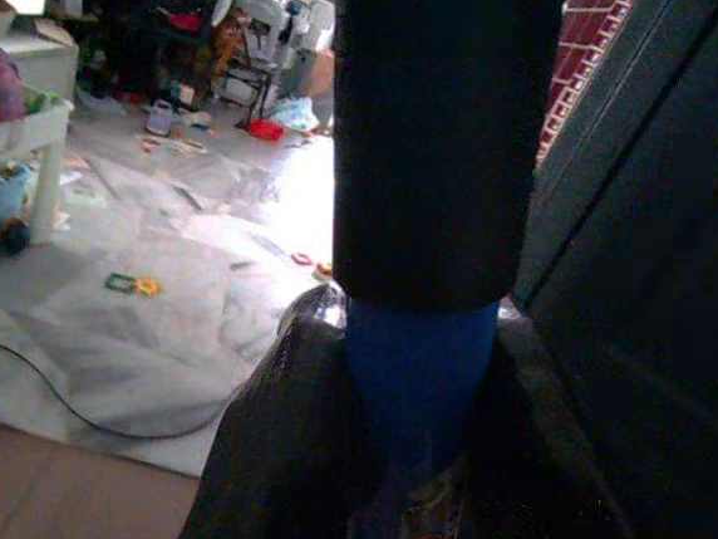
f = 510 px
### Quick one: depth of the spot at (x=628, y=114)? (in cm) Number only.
74

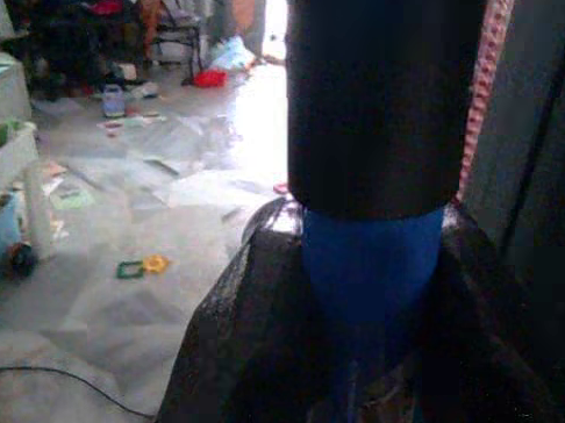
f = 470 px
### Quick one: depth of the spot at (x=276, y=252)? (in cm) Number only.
7

